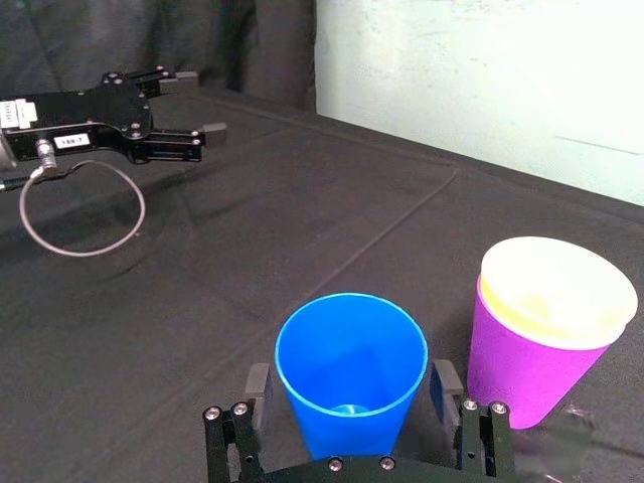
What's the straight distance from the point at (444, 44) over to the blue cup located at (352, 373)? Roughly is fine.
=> 69 cm.
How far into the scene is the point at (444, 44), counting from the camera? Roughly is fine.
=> 71 cm.
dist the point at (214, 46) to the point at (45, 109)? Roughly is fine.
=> 53 cm.
